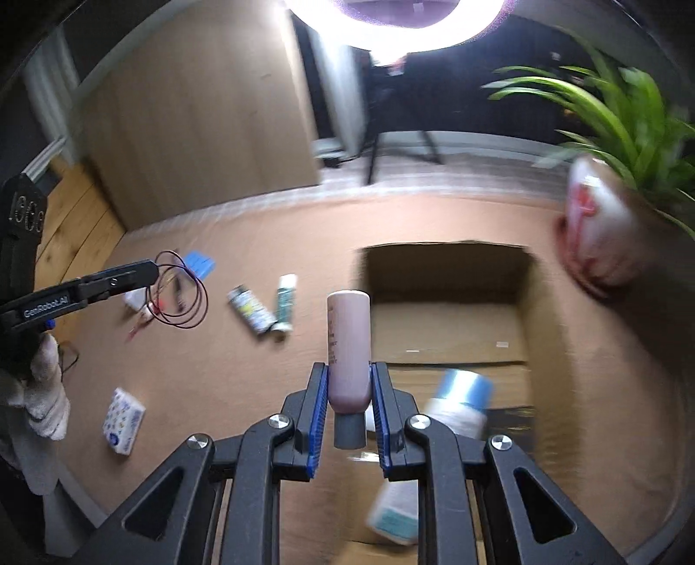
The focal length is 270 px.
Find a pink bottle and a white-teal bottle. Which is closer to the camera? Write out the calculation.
Pink bottle: at (347, 334), depth ≈ 11.3 cm
White-teal bottle: at (395, 517), depth ≈ 14.0 cm
Depths: 11.3 < 14.0
Closer: pink bottle
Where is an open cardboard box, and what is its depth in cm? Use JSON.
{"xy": [456, 330], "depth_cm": 24.1}
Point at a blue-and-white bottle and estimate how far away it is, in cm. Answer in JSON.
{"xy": [460, 399], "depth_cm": 18.3}
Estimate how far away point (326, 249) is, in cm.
33.4
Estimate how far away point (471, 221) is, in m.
0.321
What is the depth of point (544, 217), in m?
0.306
